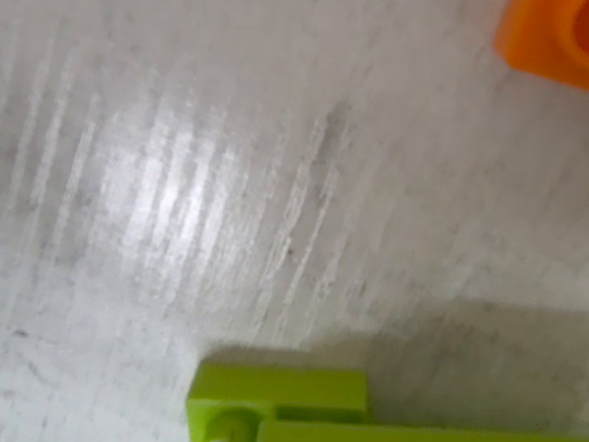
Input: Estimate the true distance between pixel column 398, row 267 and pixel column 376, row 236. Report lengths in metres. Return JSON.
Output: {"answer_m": 0.007}
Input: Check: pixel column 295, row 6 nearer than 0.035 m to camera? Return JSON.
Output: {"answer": false}
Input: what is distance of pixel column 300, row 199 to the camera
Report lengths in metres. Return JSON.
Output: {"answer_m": 0.097}
